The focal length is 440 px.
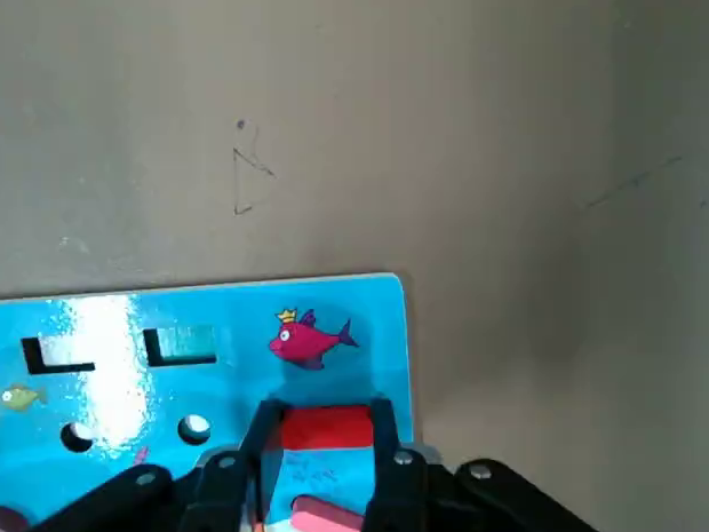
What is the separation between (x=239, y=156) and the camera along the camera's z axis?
149 mm

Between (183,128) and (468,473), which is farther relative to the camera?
(183,128)

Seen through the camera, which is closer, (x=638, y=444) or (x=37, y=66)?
(x=37, y=66)

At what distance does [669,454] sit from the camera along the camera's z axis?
0.166m

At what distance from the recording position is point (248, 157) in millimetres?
149

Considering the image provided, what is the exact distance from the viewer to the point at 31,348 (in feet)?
0.528

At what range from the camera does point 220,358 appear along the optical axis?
6.31 inches

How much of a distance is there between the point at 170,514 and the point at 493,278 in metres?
0.118

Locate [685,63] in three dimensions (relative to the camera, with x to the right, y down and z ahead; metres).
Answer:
(0.107, -0.065, 0.142)

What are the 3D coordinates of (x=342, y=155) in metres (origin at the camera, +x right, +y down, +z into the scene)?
(-0.004, -0.037, 0.149)

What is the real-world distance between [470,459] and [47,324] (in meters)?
0.165

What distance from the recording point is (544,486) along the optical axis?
0.558ft

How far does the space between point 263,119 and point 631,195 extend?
0.127 metres

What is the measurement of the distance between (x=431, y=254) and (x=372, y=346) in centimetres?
3.9

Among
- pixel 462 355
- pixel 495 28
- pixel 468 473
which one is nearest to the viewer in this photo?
pixel 468 473

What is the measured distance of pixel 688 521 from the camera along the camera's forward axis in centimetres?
17.1

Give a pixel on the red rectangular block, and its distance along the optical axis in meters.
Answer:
[331, 428], 0.154 meters

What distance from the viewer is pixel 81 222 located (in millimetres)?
154
